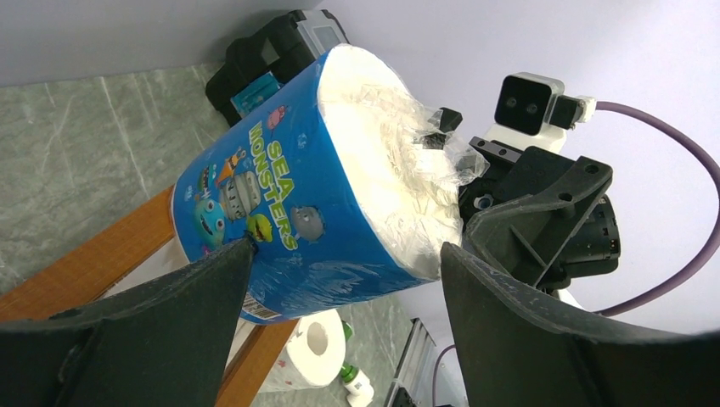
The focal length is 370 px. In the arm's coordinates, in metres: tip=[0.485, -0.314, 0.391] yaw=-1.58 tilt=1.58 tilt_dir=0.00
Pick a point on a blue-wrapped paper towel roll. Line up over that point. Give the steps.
Blue-wrapped paper towel roll: at (318, 180)
Spot straight below the gripper: (42, 386)
Error right in the picture ≈ -0.032 m, after correcting for the viewing angle (in raw pixels, the point is right of the landing spot)
Error up in the picture ≈ 0.004 m
Picture right, in the arm's axes = (cos(yaw), sin(yaw)) = (cos(-1.58), sin(-1.58)) = (-0.009, -1.000)
Picture up, in the arm's axes = (-sin(yaw), cos(yaw)) = (1.000, -0.009)
Move = error right · picture right + error up · picture up = -0.032 · (-0.009, -1.000) + 0.004 · (1.000, -0.009) = (0.004, 0.032) m
Goal = tip + move = (0.485, -0.314) + (0.004, 0.032) = (0.489, -0.282) m
Distance to move = √(0.004² + 0.032²) = 0.032 m
Lined up before the move (within 0.02 m)? 0.032 ≥ 0.02, so no
